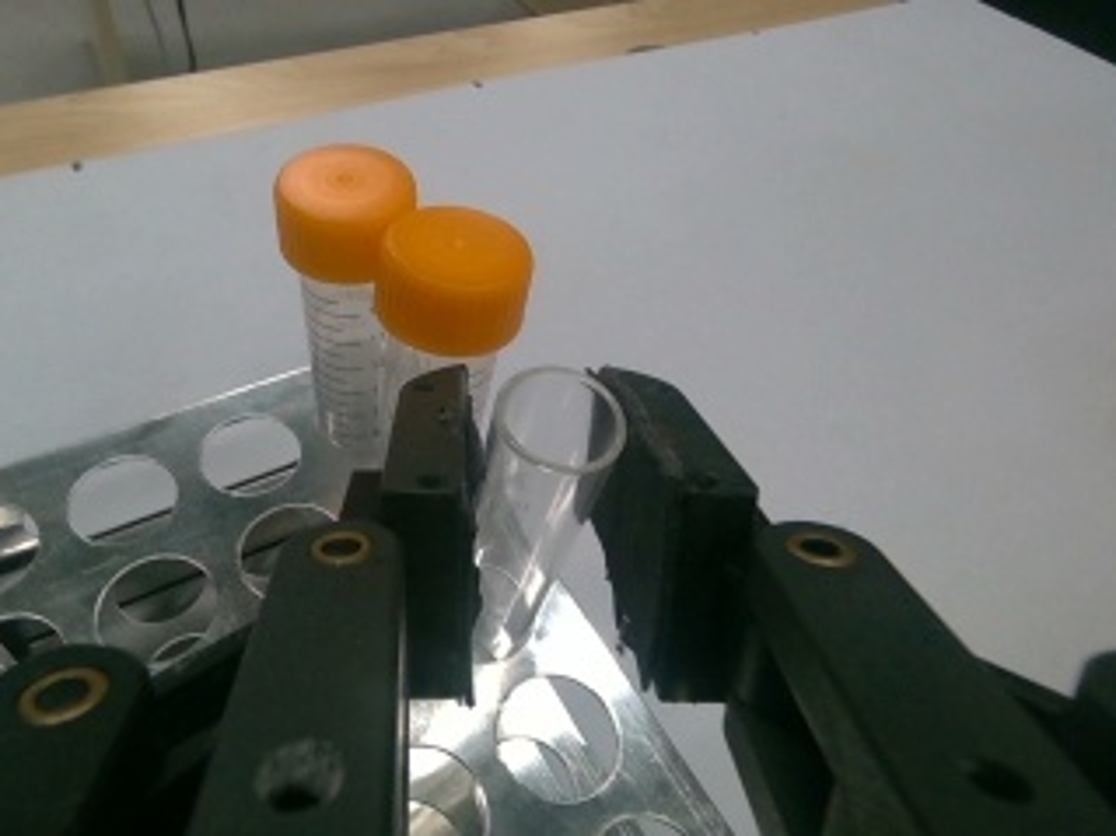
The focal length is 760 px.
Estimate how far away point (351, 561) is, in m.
0.07
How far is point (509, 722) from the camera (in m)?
0.10
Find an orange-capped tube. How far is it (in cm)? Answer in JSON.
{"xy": [344, 187], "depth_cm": 11.0}
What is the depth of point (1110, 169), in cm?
38.8
